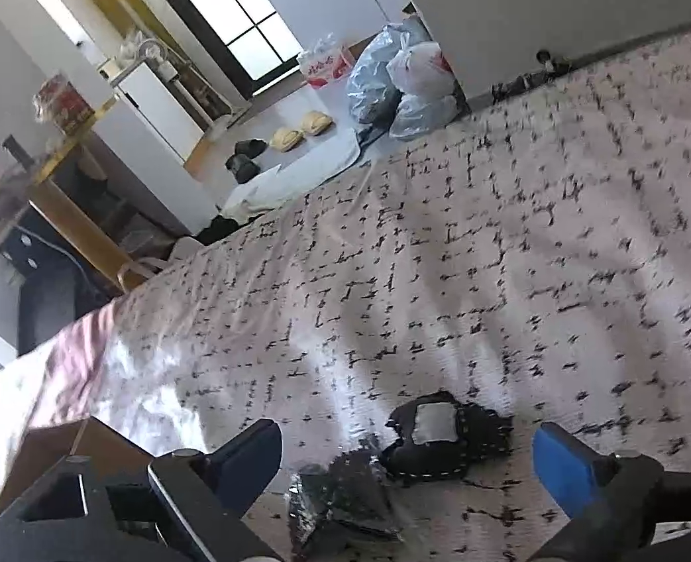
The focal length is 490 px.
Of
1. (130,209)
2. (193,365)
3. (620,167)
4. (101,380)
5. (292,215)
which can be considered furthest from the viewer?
(130,209)

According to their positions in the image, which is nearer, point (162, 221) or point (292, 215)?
point (292, 215)

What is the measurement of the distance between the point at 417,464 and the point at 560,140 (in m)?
0.268

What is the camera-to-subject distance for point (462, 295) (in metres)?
0.319

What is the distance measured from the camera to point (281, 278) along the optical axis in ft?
1.571

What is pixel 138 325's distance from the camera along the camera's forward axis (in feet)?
2.027

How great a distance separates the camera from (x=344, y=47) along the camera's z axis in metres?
2.329

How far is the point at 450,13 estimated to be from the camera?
1.170 metres

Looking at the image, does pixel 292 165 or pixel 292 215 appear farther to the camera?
pixel 292 165

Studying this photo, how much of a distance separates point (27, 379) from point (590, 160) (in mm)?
1005

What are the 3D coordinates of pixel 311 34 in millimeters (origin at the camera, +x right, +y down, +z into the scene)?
(-207, -1294, 2378)

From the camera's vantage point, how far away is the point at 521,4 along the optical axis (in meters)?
1.113

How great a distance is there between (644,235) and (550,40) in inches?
46.48

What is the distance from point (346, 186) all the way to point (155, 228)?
1408 millimetres

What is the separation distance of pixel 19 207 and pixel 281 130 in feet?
5.004

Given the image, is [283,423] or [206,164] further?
[206,164]

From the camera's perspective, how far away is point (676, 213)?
0.246 metres

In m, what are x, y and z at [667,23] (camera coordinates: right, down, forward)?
(0.876, -0.754, 1.038)

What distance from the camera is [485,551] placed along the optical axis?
7.60 inches

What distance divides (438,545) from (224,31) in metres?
3.295

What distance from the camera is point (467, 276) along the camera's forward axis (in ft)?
1.077

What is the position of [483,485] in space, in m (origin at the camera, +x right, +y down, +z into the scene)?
(0.066, 0.100, 0.221)

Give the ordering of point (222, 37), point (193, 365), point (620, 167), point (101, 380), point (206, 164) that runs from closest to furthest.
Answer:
point (620, 167) < point (193, 365) < point (101, 380) < point (206, 164) < point (222, 37)
